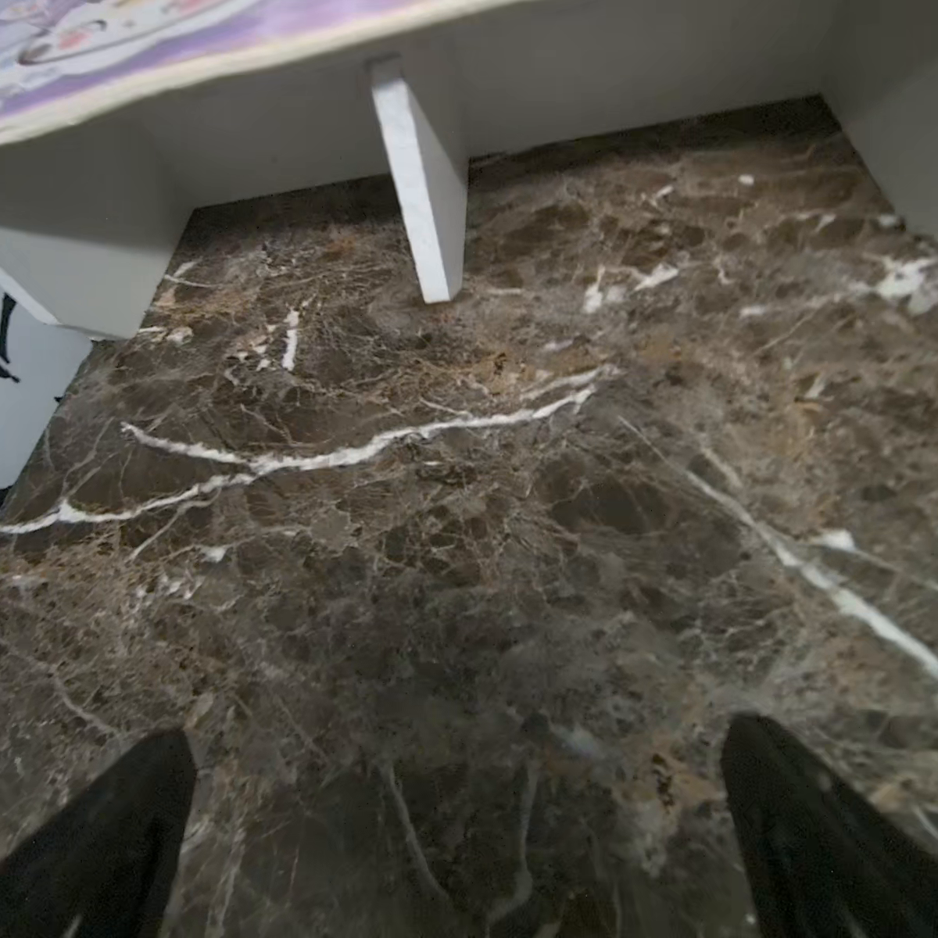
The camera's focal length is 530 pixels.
Input: Euclidean distance, fingertips → the cartoon spiral notebook? No need to be exact.
Output: 23 cm.
